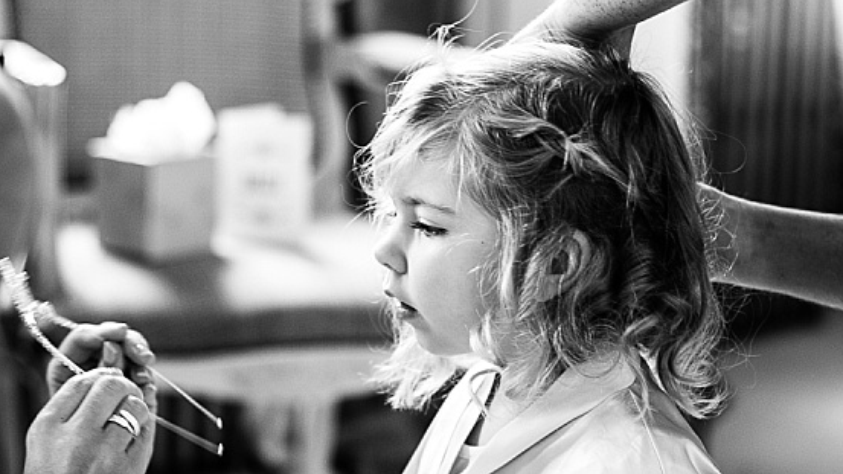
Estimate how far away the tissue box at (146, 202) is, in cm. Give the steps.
Opposite edges: (94, 141), (208, 253)
Physical span ≈ 23.0 cm
Span in the image = √((208 − 94)² + (253 − 141)²) = 160 px
Focal length ≈ 2190 px
Distance from the camera = focal length × physical span ÷ span in the image = 2190 × 23.0 ÷ 160 = 314.8 cm
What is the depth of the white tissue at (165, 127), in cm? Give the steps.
Opposite edges: (103, 153), (209, 105)
Physical span ≈ 16.8 cm
Span in the image = √((209 − 103)² + (153 − 105)²) = 116 px
Distance from the camera = focal length × physical span ÷ span in the image = 2190 × 16.8 ÷ 116 = 317.2 cm
